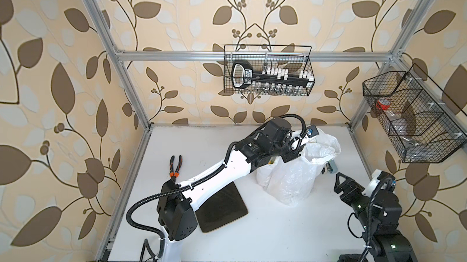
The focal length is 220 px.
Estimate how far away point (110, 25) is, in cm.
86.6
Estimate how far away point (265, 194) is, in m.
0.95
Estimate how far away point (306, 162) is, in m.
0.74
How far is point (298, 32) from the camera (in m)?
0.87
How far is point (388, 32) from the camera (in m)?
0.87
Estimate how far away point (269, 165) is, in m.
0.78
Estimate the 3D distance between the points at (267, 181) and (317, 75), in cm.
55.9
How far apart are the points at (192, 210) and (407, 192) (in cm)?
89.4
